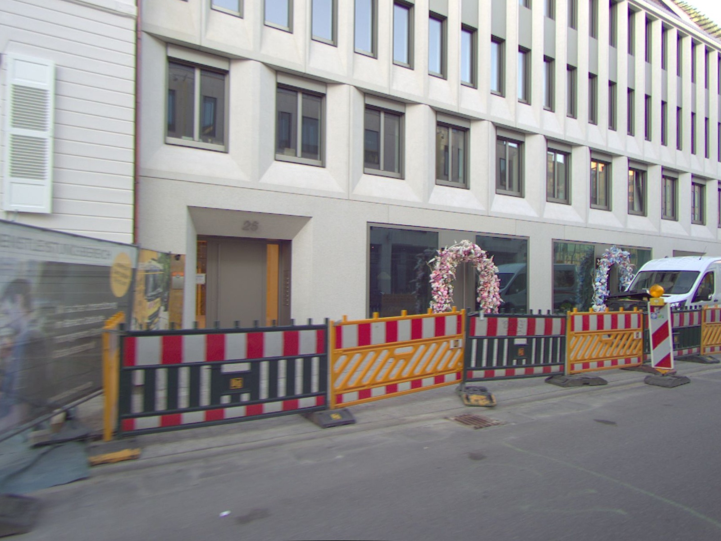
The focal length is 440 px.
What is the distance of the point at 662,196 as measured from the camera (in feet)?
69.3

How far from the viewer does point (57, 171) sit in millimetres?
8099

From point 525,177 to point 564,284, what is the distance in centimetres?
690

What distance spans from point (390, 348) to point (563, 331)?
10.8 ft

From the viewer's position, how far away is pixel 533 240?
15779mm

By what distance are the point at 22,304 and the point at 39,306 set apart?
22 centimetres

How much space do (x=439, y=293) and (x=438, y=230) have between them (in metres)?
1.90

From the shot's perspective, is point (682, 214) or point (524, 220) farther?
point (682, 214)

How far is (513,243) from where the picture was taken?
137 feet

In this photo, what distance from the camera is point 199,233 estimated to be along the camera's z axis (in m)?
11.1

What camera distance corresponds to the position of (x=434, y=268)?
42.8ft

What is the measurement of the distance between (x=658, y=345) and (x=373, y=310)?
17.0ft

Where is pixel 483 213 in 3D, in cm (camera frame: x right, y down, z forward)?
(398, -177, 1461)

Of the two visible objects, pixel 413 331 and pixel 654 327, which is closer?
pixel 413 331

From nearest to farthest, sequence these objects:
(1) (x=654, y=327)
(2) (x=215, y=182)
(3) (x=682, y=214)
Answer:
(1) (x=654, y=327), (2) (x=215, y=182), (3) (x=682, y=214)

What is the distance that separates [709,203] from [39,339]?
1096 inches

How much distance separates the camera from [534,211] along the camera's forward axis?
52.3ft

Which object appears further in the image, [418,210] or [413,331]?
[418,210]

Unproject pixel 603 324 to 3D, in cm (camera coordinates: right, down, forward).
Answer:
(417, 90, 783)

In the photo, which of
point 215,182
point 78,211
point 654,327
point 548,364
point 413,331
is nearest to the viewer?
point 413,331

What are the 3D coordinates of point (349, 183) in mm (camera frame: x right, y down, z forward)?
(-317, -2234, 11947)

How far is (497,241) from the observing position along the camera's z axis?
40.6 m

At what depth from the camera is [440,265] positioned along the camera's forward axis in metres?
13.0
